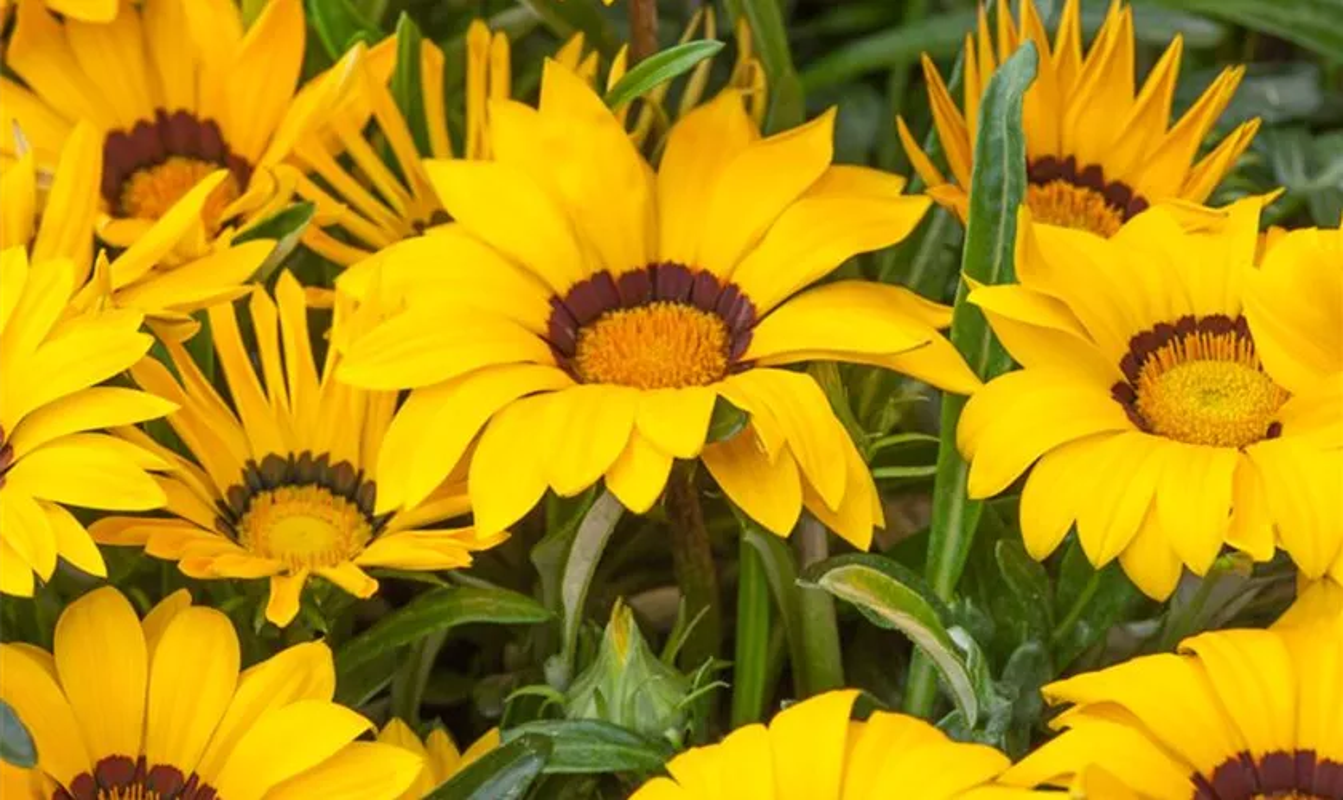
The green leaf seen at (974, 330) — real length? About 3.6in.
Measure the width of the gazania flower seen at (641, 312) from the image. About 3.1in.
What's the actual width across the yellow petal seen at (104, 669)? About 0.4in.
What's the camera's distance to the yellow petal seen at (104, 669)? About 14.3in.
